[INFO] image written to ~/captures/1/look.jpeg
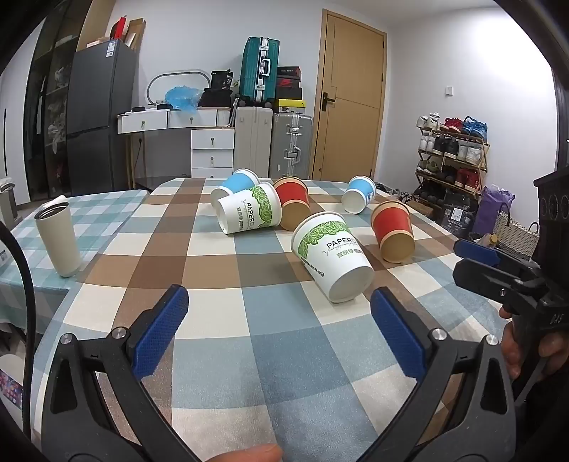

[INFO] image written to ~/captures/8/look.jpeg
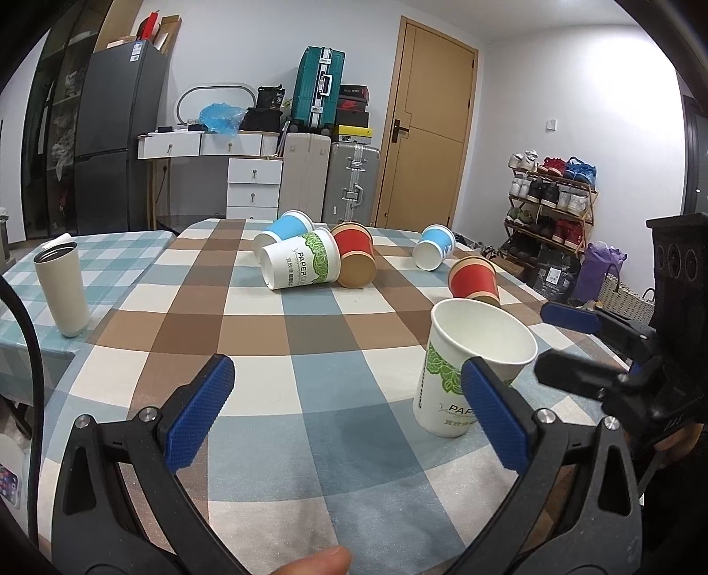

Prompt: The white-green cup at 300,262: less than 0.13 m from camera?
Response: No

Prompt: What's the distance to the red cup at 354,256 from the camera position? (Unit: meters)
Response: 0.36 m from the camera.

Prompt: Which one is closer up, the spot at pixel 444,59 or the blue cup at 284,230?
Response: The blue cup at 284,230 is the nearer one.

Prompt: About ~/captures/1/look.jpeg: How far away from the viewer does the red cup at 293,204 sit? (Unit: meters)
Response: 0.34 m, roughly.

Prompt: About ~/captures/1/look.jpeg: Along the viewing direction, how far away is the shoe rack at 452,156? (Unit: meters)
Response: Roughly 1.37 m from the viewpoint.

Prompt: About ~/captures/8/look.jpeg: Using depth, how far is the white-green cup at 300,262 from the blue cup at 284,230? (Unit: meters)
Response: Somewhere around 0.10 m.

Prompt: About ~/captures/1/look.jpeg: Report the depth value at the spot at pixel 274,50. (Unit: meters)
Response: Maybe 1.46 m.

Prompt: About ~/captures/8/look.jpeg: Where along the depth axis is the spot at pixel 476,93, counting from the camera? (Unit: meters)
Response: About 2.38 m.

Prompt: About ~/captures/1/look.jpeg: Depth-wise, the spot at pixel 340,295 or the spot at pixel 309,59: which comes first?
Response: The spot at pixel 340,295 is nearer.

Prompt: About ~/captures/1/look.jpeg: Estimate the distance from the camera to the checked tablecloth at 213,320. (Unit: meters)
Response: It's about 0.19 m away.

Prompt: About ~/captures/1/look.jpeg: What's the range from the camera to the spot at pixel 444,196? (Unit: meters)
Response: 1.54 m.

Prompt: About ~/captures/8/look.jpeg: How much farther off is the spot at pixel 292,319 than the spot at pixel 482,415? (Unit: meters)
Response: The gap is 0.21 m.

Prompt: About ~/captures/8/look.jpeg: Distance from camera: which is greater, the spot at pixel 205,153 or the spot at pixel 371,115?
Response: That would be the spot at pixel 371,115.

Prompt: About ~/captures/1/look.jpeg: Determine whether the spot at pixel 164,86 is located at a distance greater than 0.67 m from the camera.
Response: Yes

